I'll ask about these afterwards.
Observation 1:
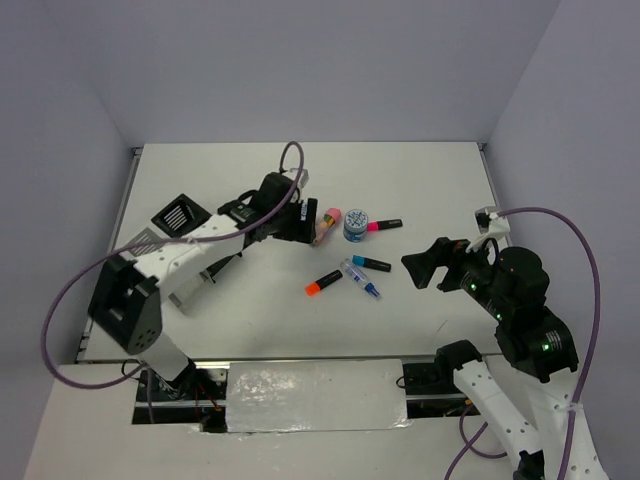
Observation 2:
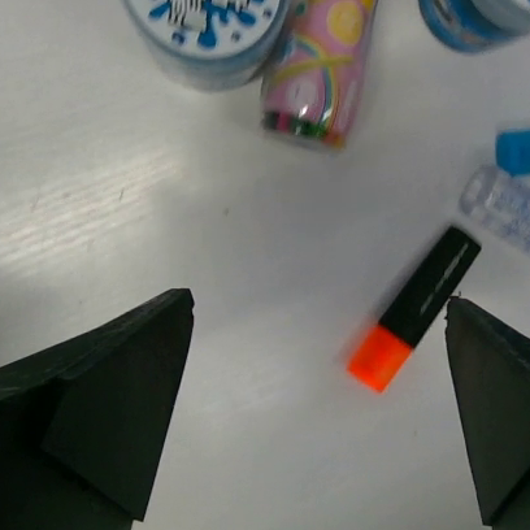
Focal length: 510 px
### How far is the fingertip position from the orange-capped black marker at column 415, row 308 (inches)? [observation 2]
5.8 in

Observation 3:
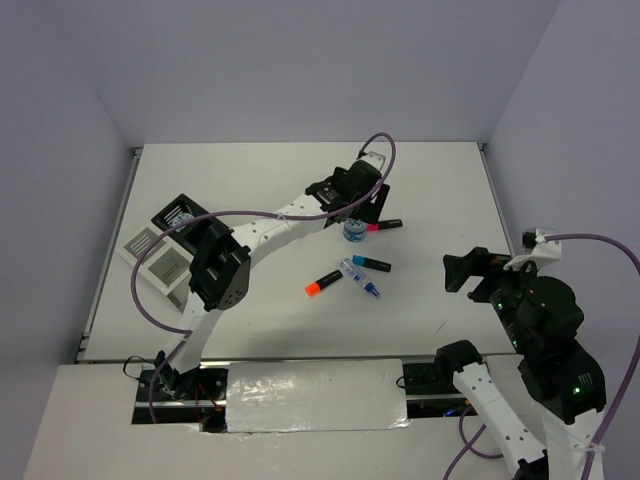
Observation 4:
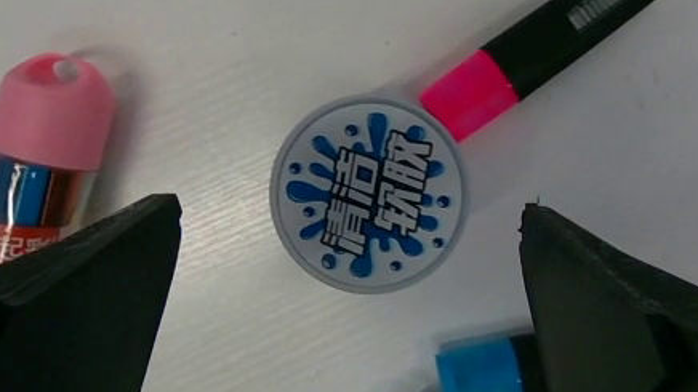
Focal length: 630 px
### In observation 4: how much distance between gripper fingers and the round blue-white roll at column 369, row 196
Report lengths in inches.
2.0 in

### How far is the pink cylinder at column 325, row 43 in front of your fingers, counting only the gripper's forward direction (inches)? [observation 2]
5.2 in

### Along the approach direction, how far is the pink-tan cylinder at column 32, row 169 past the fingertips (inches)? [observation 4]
2.3 in

